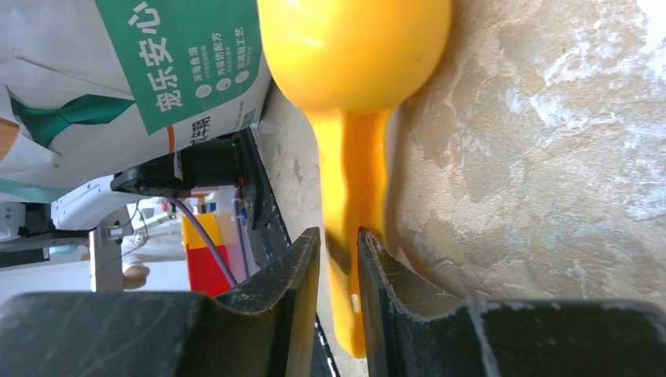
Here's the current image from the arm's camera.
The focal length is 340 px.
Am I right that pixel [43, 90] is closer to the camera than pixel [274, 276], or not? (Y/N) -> N
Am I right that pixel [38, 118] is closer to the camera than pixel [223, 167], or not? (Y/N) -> Y
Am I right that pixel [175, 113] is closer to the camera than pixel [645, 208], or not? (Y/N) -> N
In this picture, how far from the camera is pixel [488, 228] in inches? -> about 4 inches
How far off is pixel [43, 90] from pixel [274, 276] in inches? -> about 8 inches
